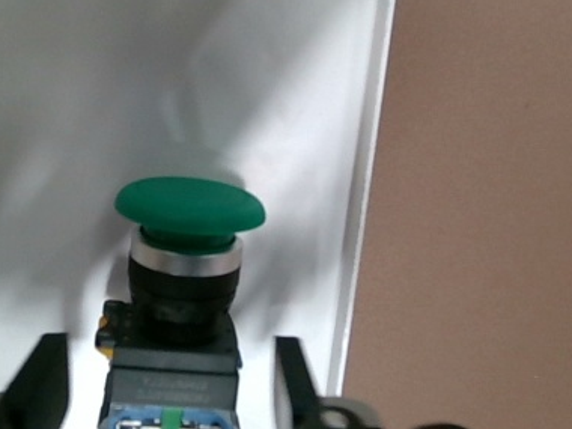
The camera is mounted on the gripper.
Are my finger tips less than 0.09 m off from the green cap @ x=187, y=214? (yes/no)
yes
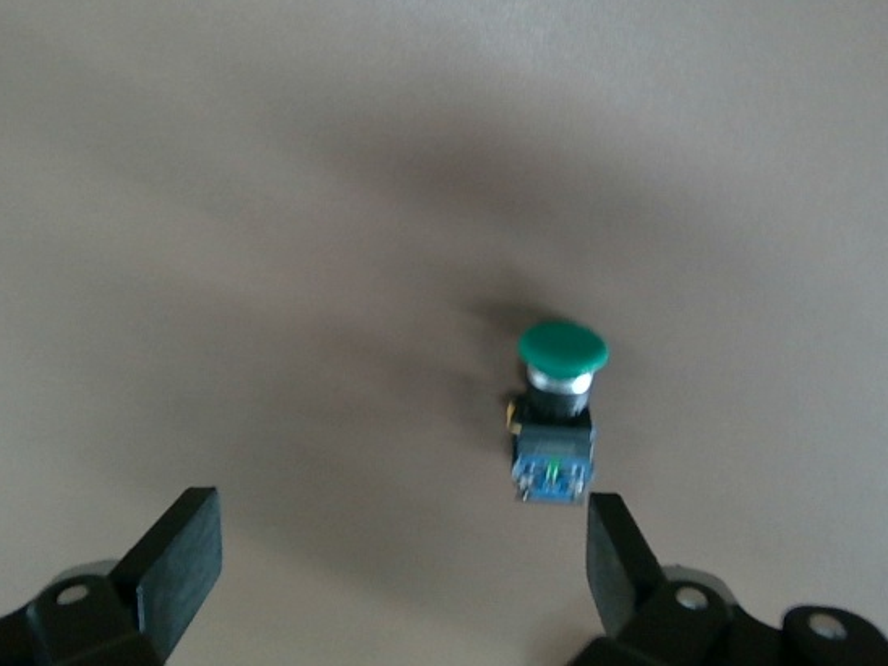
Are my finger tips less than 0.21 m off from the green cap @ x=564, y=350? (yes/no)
yes
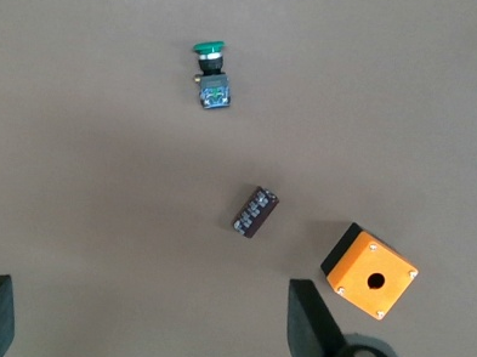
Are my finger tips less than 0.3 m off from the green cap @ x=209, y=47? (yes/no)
no
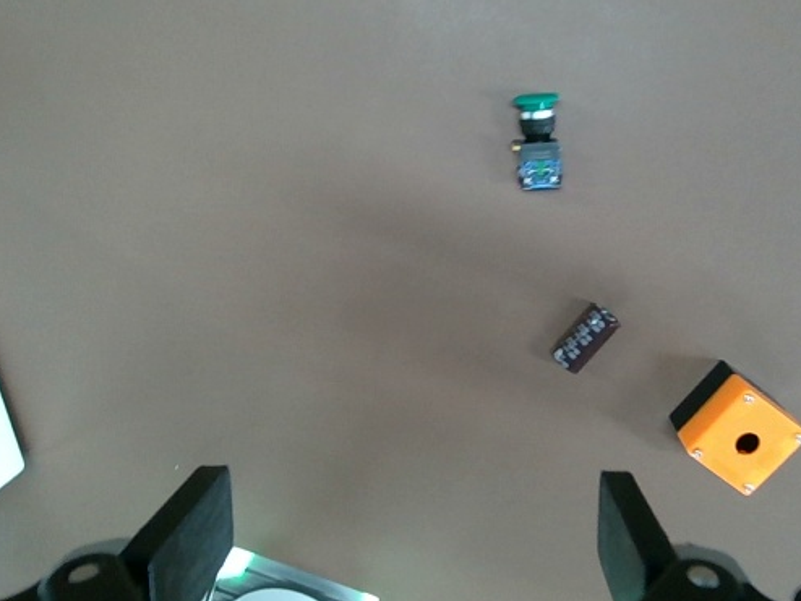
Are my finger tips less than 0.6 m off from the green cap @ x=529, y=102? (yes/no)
yes
